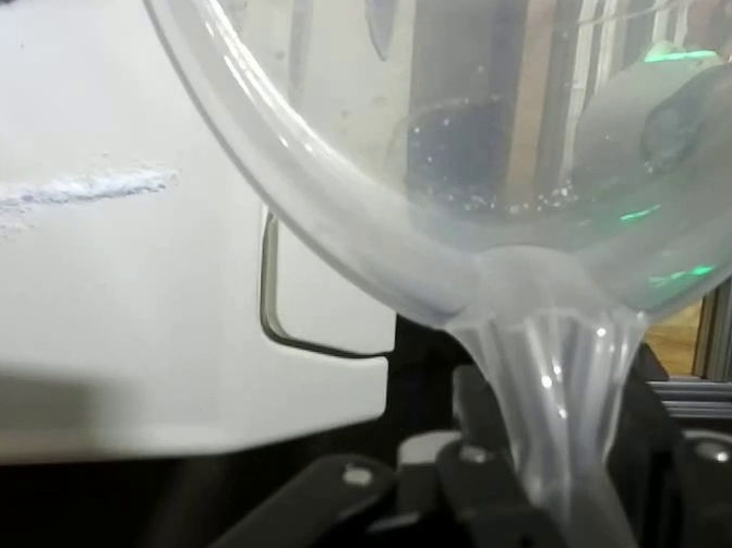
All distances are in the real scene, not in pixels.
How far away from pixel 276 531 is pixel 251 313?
46.7 cm

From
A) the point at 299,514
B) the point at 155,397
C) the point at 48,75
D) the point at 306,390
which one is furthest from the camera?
the point at 306,390

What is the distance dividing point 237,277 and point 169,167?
0.085 metres

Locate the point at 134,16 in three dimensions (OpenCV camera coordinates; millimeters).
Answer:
(-143, -159, 514)

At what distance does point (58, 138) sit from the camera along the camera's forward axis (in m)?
0.512

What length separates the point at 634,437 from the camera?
14.2 centimetres

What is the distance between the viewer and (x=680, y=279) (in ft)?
0.544

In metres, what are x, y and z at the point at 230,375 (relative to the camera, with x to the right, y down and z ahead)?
(-0.095, 0.072, 0.567)

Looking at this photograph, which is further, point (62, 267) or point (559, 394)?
point (62, 267)

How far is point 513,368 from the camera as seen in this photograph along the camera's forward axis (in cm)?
15.1

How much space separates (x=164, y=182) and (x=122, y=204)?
1.17 inches

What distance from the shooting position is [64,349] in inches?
20.87

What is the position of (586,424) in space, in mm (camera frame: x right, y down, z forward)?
(40, 28, 144)

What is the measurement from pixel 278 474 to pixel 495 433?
142.6cm

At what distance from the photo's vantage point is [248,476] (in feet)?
4.894

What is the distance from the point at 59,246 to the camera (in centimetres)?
52.1

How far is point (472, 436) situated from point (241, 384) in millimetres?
455

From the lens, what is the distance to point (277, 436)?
1.982 ft

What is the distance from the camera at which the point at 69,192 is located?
0.518m

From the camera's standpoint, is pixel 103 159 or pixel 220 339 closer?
pixel 103 159

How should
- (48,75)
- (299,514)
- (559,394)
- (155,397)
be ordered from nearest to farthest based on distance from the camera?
(299,514) < (559,394) < (48,75) < (155,397)

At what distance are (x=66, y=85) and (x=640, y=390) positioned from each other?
45.1cm

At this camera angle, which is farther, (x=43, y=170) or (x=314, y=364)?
(x=314, y=364)
